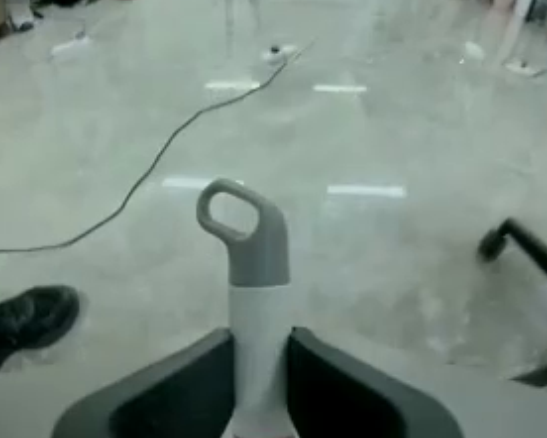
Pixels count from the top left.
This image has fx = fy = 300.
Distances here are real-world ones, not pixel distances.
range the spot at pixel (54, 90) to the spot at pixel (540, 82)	256.5 centimetres
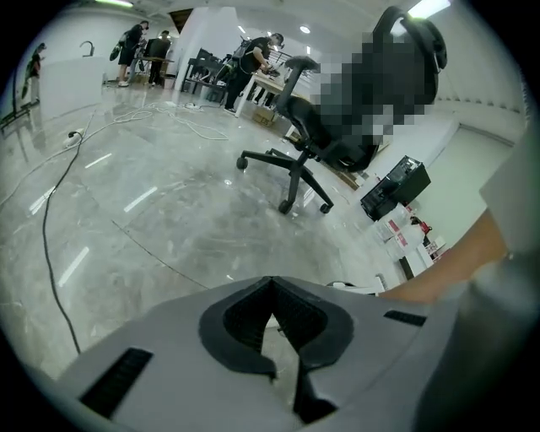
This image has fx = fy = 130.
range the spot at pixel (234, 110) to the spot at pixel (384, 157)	358.6 centimetres
